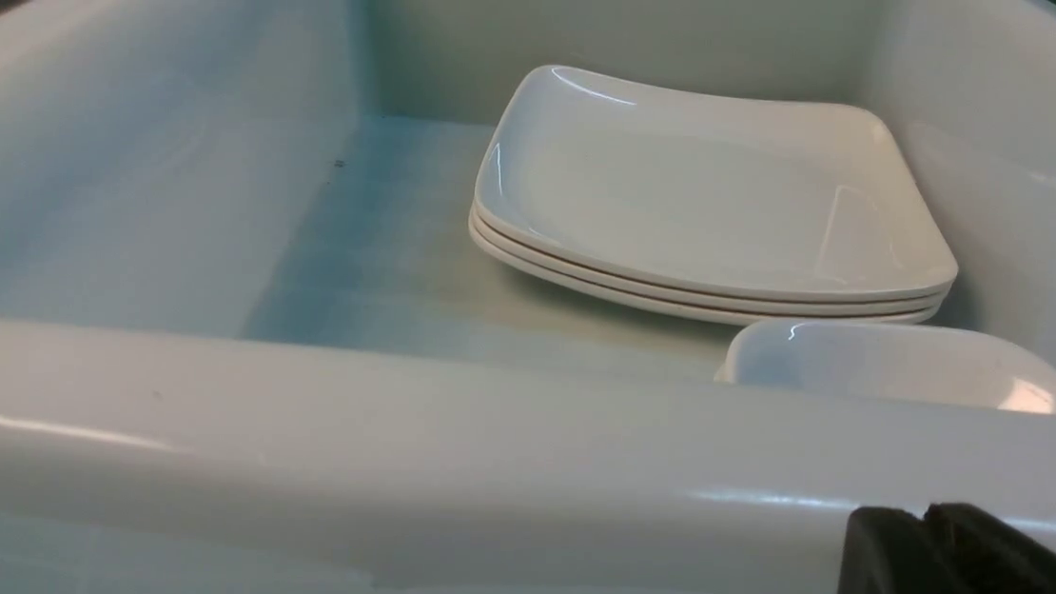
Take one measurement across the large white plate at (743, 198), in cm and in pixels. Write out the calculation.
True size ≈ 23.9 cm
Opposite edges: (485, 159), (933, 220)
Size in pixels = √((933 − 485)² + (220 − 159)²) = 452 px
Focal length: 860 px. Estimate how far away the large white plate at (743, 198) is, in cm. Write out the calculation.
Distance = focal length × true size ÷ size in pixels = 860 × 23.9 ÷ 452 = 45.5 cm
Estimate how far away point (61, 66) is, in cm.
24.7
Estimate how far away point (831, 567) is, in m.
0.12
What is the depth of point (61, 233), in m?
0.26
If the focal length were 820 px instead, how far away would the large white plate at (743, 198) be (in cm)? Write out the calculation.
Distance = focal length × true size ÷ size in pixels = 820 × 23.9 ÷ 452 = 43.4 cm
